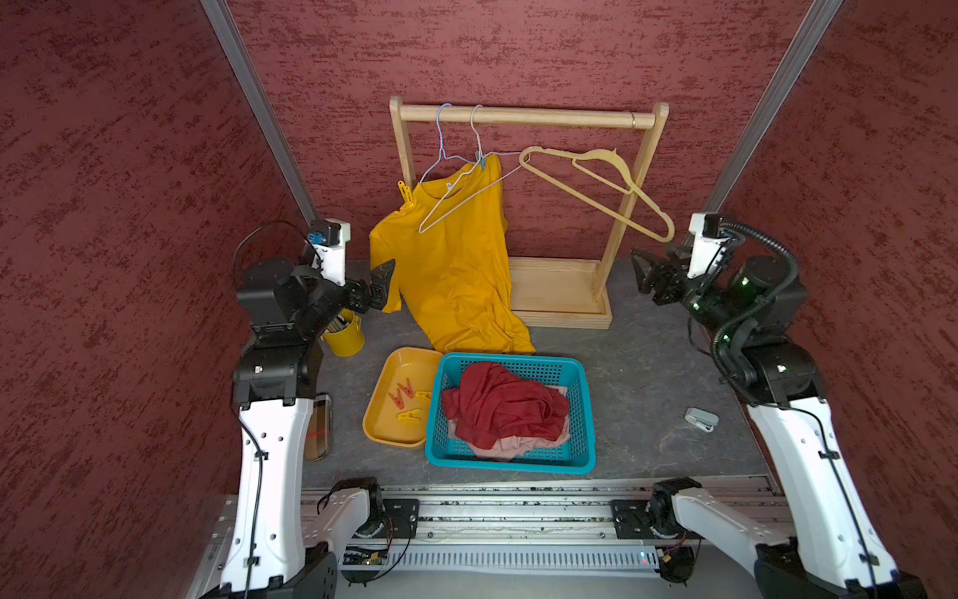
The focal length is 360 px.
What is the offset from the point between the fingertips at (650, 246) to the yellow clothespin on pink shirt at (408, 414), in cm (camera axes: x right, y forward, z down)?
-47.1, 27.5, 37.3
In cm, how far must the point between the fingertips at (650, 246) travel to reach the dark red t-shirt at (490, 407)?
44.5
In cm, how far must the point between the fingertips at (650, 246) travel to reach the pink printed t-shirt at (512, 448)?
51.3
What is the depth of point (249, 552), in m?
0.36
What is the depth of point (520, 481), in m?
0.81
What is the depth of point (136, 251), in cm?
57.1
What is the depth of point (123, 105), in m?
0.55
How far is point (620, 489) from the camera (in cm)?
82.4
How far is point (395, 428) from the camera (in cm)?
87.9
